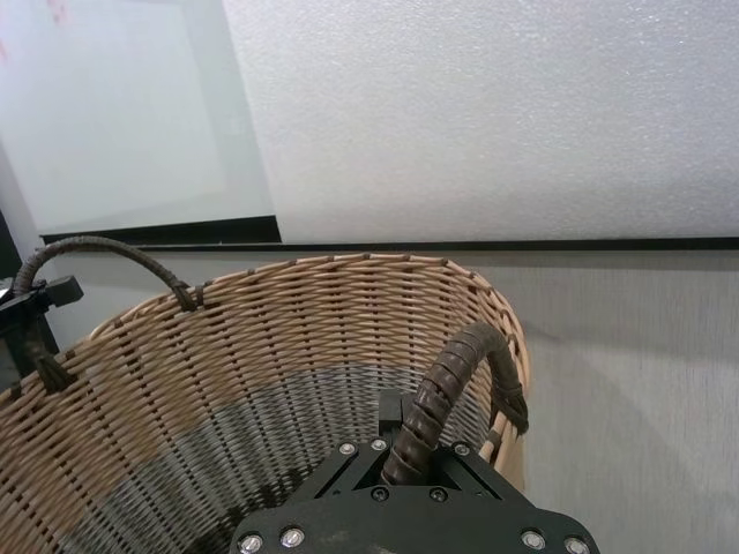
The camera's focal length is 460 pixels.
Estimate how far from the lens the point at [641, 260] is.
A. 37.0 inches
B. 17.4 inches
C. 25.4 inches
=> B
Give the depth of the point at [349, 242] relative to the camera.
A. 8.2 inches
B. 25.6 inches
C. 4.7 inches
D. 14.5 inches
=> B
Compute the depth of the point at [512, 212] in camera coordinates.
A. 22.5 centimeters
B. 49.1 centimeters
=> B
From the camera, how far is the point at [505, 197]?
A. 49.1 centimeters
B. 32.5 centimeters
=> A
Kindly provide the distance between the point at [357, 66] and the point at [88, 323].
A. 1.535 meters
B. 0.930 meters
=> A
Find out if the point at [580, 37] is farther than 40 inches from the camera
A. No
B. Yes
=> A
